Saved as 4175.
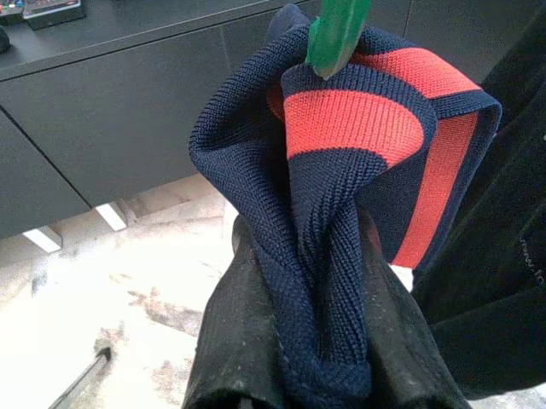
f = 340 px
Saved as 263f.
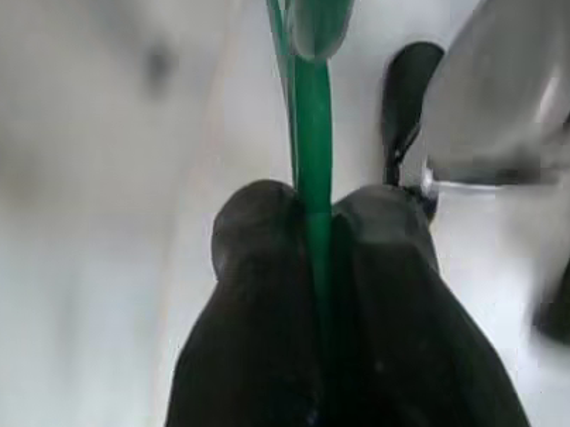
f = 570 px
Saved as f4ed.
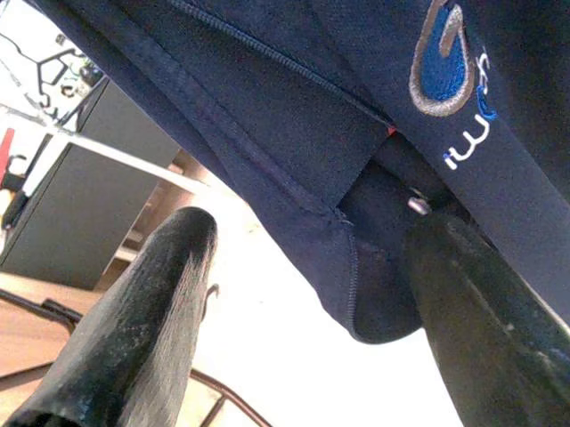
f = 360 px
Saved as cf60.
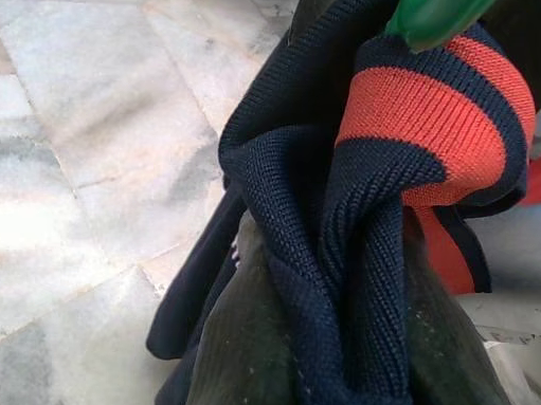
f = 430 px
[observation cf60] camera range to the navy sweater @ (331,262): 5.9 centimeters
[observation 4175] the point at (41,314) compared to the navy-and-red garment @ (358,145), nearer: the navy-and-red garment @ (358,145)
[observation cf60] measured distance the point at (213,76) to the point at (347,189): 100.8 centimeters
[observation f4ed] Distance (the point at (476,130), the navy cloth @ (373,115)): 2.9 centimeters
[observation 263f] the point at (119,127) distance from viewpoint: 54.1 centimeters
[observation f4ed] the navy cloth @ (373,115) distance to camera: 10.4 centimeters
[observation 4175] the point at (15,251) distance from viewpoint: 90.8 centimeters
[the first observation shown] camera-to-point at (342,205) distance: 6.1 centimeters
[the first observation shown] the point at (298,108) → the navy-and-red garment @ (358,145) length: 1.5 centimeters
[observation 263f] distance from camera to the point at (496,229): 56.5 centimeters
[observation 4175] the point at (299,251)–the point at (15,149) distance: 64.3 centimeters
